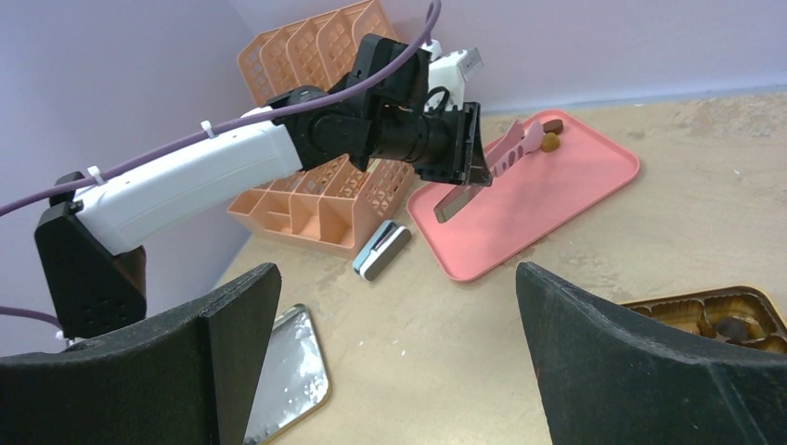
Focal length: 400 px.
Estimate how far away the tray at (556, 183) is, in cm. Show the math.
Physical size ≈ 30.6 cm
Edges: (429, 245), (602, 135)
Size in pixels = √((602 - 429)² + (245 - 135)²) = 205 px
Depth = focal length · physical size / size in pixels = 400 · 30.6 / 205 = 59.7 cm
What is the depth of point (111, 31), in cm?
68.4
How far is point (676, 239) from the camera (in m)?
0.463
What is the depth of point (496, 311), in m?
0.509
